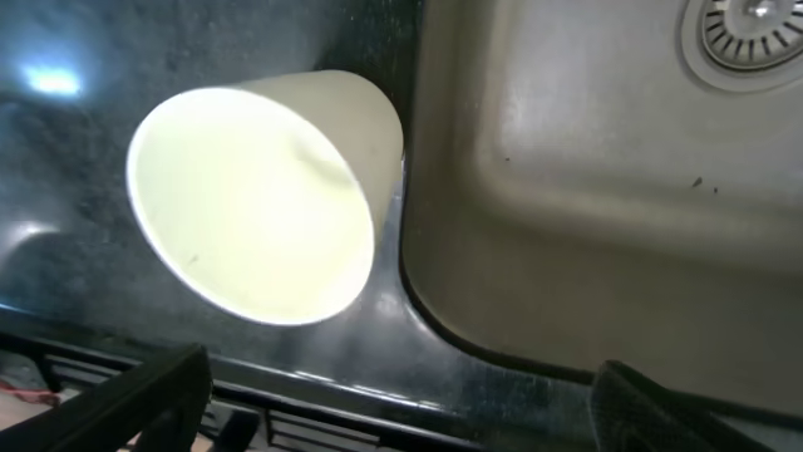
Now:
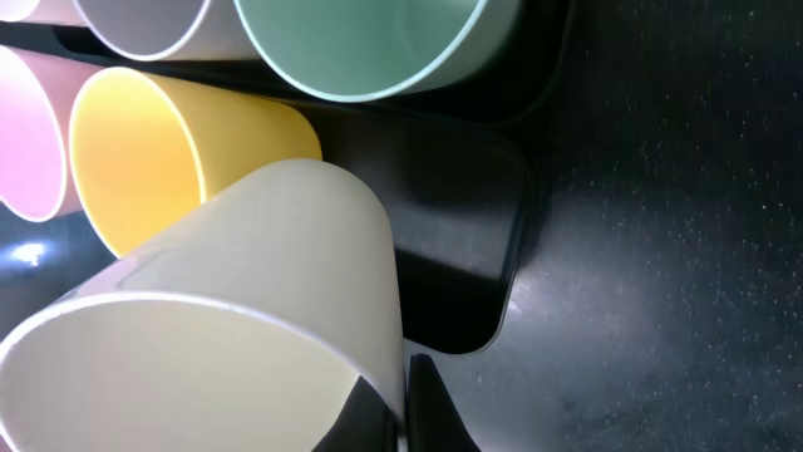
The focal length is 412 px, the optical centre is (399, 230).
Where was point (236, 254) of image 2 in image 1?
moved
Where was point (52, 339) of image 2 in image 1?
on the gripper
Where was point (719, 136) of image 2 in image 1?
out of view
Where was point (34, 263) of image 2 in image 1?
out of view
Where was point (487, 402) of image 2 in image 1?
out of view
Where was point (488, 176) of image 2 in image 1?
out of view
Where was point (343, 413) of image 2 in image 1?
on the gripper
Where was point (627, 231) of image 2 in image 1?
out of view
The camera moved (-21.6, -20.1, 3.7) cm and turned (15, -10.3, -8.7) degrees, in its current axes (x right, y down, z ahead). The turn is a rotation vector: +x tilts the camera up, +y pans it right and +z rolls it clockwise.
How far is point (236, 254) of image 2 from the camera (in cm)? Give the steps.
In image 1: it moved, so can't triangulate
Depth ≈ 6.9 cm
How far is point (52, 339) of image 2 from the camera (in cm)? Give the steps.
In image 1: it moves with the camera, so can't triangulate
Depth ≈ 7.8 cm
